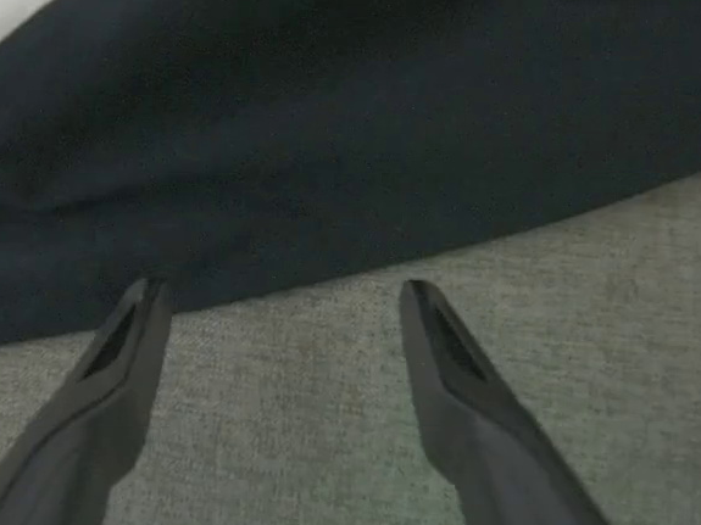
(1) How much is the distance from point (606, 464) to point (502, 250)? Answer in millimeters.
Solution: 48 millimeters.
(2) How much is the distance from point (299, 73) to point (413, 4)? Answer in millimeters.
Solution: 27 millimeters.
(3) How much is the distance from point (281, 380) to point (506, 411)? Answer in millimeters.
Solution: 58 millimeters.
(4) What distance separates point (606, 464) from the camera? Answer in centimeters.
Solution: 13 centimeters.
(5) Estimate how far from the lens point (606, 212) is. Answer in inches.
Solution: 5 inches.
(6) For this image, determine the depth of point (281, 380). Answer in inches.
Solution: 5 inches.
